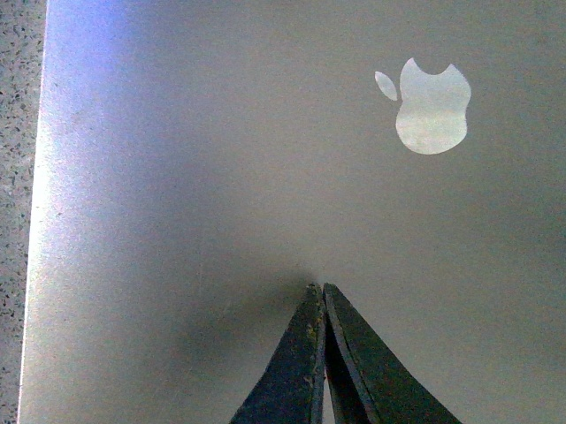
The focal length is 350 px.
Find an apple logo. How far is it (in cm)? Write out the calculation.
Position in the image: (431, 125)
Opposite edges: (427, 153), (436, 75)
Size in the image = √((436 − 427)² + (153 − 75)²) = 79 px
True size ≈ 2.6 cm
Distance = focal length × true size / size in the image = 350 × 2.6 / 79 = 11.5 cm
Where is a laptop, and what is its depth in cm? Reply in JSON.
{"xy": [240, 154], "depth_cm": 10.1}
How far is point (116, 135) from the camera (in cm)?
9.5
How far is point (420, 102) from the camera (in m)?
0.11
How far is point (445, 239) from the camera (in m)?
0.11
